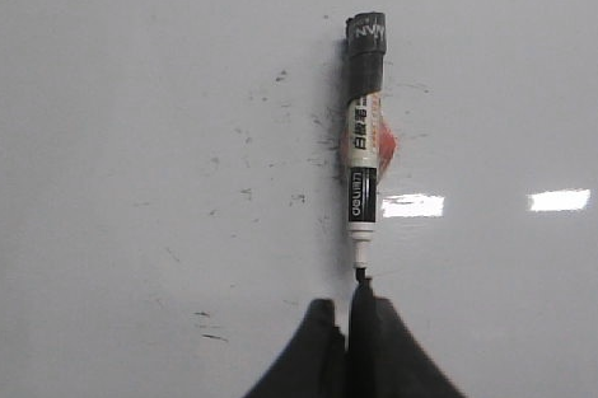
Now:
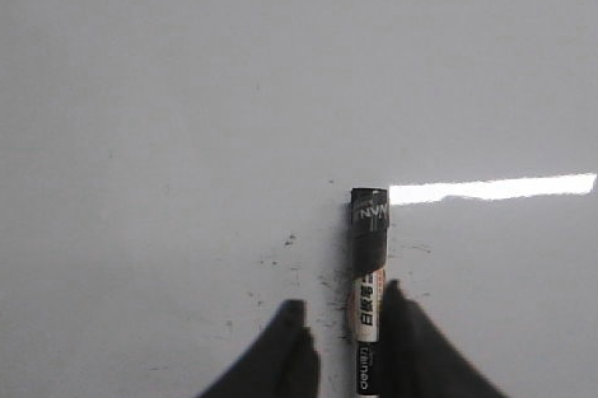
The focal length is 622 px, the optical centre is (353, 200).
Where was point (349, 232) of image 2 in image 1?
[343, 67]
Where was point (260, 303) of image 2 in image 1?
[248, 140]
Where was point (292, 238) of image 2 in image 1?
[283, 74]
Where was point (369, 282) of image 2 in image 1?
[364, 105]
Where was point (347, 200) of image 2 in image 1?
[343, 35]
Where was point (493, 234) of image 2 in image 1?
[494, 75]
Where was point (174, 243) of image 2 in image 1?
[159, 75]
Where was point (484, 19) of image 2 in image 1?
out of view
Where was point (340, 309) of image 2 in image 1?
[333, 148]
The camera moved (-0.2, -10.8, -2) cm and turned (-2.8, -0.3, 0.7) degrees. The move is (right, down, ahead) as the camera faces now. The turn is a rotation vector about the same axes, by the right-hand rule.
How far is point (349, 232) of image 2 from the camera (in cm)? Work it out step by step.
Same point in image 1: (343, 67)
Lens distortion: small
Corrected for the turn = (343, 67) rotated by (2.8, 0.3, -0.7) degrees = (344, 35)
Parallax in y = 35 − 232 = -197 px
Pixels from centre = 35 − 200 = -165 px
Depth = (focal length × move down − pixels from centre × move ahead) / parallax = (622 × (-10.8) − (-165) × (-2)) / (-197) = (-6717.6 − 330) / (-197) = -7047.6 / (-197) = 35.8 cm
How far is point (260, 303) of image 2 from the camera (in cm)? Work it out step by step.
Same point in image 1: (248, 140)
Lens distortion: small
Corrected for the turn = (248, 140) rotated by (2.8, 0.3, -0.7) degrees = (250, 110)
Parallax in y = 110 − 303 = -193 px
Pixels from centre = 110 − 200 = -90 px
Depth = (focal length × move down − pixels from centre × move ahead) / parallax = (622 × (-10.8) − (-90) × (-2)) / (-193) = (-6717.6 − 180) / (-193) = -6897.6 / (-193) = 35.7 cm
